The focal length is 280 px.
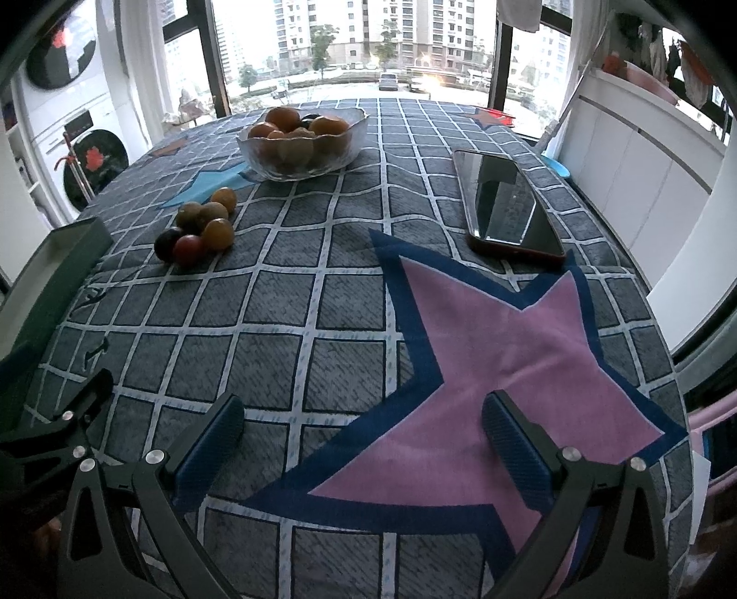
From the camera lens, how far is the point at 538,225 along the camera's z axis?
0.173 metres

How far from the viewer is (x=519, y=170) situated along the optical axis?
0.228 meters

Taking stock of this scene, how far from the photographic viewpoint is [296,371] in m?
0.124

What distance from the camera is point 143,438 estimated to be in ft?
0.329

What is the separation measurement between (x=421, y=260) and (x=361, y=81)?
8.187ft

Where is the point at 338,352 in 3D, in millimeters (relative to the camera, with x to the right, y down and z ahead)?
(-11, 17, 129)

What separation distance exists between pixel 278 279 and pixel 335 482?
112mm

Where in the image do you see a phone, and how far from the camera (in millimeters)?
[506,208], 186 millimeters

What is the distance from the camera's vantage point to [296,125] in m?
0.233

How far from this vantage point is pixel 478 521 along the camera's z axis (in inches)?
3.18

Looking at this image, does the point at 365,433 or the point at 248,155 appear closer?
the point at 365,433

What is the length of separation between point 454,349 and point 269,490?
102 mm

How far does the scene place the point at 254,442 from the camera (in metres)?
0.104

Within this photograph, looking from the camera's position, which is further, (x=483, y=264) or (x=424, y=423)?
(x=483, y=264)

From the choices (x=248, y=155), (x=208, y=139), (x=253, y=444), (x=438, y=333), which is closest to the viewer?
(x=253, y=444)

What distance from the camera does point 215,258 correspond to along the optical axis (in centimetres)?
17.4

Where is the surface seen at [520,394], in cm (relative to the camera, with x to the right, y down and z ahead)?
(7.1, 3.6, 10.9)
